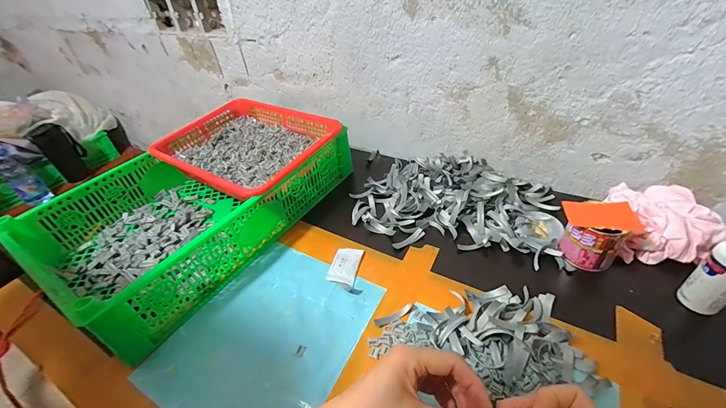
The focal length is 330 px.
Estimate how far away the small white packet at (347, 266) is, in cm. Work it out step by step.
Opposite edges: (359, 249), (347, 289)
True size ≈ 6.1 cm
Size in the image = √((359 − 347)² + (289 − 249)²) = 42 px
Distance = focal length × true size / size in the image = 330 × 6.1 / 42 = 47.9 cm
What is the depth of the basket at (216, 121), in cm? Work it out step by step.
Opposite edges: (148, 151), (341, 124)
True size ≈ 36.7 cm
Size in the image = √((341 − 148)² + (151 − 124)²) = 195 px
Distance = focal length × true size / size in the image = 330 × 36.7 / 195 = 62.1 cm
